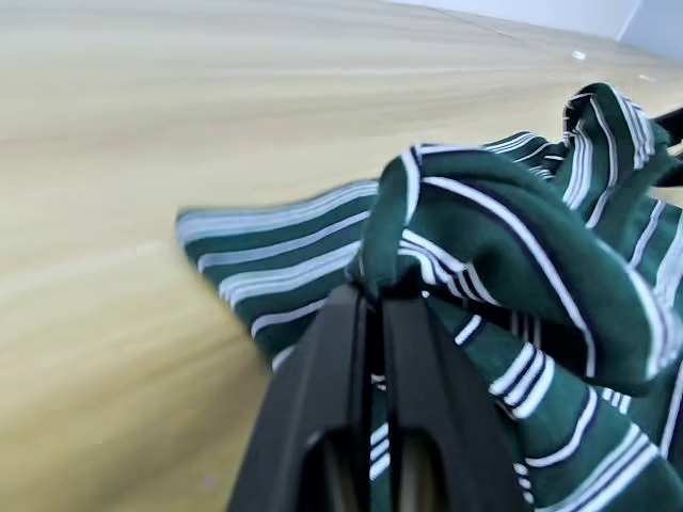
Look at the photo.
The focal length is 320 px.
Q: Between pixel (97, 260) and the T-shirt at pixel (512, 236), which is nearer the lens?
A: The T-shirt at pixel (512, 236)
Q: Which is farther from the spot the photo was taken from, pixel (650, 353) or pixel (658, 436)?
A: Pixel (658, 436)
Q: What's the distance from my viewpoint to pixel (474, 153)? Report lengths in cm.
A: 9.2 cm
